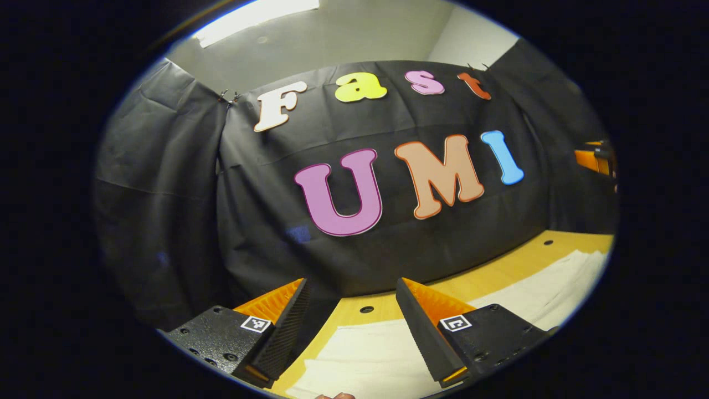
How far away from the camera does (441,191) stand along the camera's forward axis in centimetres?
57.7

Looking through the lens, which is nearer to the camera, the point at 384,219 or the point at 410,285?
the point at 410,285

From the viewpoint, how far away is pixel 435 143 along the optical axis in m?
0.592

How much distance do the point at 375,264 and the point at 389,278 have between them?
9.2 cm

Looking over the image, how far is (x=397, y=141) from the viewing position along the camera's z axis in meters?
0.601

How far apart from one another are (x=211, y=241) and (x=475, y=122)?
1.282 metres

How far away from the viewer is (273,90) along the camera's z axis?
2.188 ft

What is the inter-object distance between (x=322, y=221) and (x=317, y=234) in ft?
0.186

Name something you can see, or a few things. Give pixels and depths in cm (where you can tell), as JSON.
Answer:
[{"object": "wooden desk", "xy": [515, 266]}, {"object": "trousers", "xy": [377, 359]}, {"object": "black cloth wall", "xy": [277, 221], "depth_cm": 61.5}, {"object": "bright light panel", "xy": [255, 14]}]

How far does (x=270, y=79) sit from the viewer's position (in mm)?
766

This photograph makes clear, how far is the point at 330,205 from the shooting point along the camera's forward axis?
1.980ft

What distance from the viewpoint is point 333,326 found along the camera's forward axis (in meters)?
0.449

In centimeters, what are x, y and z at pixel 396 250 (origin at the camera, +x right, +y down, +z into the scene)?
(14.9, 18.7, 59.7)

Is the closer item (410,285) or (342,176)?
(410,285)

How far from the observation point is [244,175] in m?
0.627

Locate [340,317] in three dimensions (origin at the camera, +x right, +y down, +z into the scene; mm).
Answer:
(-48, 463, 511)

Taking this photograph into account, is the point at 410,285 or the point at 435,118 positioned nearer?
the point at 410,285

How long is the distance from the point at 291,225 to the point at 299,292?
538 mm
